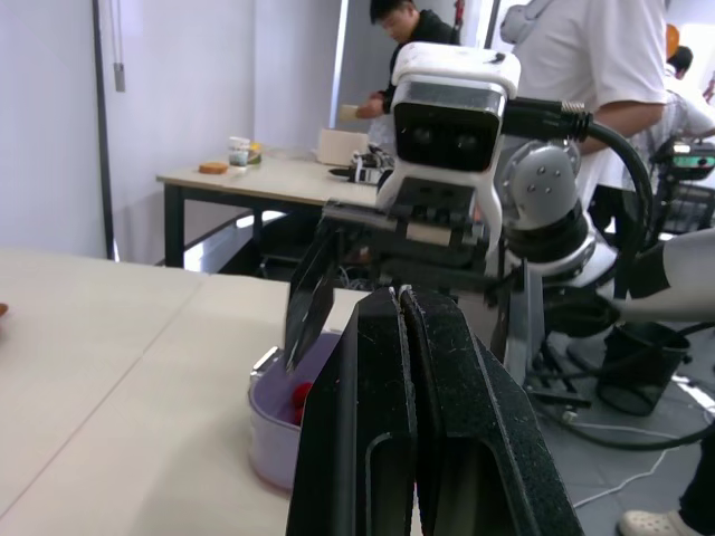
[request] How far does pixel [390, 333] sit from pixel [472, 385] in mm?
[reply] 16
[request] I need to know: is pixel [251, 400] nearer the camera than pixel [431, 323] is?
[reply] no
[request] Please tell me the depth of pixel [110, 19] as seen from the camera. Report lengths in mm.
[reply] 1037
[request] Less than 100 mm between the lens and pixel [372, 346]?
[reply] yes
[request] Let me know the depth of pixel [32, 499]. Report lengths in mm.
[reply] 305
